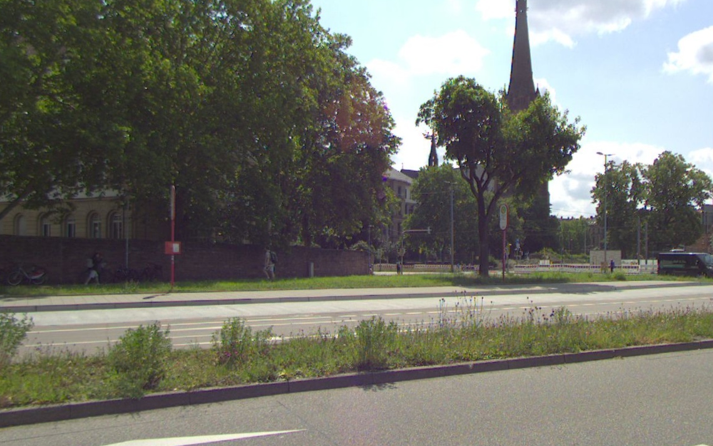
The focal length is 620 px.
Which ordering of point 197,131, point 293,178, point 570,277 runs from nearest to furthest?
point 570,277 → point 197,131 → point 293,178

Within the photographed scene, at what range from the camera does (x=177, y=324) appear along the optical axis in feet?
41.3

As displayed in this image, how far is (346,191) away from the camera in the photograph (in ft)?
143

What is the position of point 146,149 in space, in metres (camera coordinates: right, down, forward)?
(-9.46, -3.18, 28.45)

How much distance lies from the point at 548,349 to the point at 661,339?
7.83ft

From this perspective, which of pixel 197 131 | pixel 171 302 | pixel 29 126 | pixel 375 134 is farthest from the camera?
pixel 375 134

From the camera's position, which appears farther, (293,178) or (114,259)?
(293,178)

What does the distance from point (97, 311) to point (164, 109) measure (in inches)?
594

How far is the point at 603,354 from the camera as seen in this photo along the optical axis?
27.3 feet

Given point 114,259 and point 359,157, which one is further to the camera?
point 359,157

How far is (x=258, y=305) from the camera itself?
707 inches

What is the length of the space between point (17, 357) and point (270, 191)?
104ft

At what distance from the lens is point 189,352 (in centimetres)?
748

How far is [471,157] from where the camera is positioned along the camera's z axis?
109ft

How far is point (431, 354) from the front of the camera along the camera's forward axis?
7600 millimetres

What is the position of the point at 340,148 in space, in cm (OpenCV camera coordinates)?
(-129, -577, 5068)

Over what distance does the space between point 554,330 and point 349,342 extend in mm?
3079

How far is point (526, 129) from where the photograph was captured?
32.4 m

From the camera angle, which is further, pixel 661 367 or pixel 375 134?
pixel 375 134

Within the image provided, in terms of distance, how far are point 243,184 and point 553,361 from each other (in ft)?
105

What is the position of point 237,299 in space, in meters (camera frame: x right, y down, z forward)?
(-3.78, 2.33, 19.75)

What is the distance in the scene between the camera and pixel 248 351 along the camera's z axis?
23.5ft

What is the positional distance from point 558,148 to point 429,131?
6.91 m
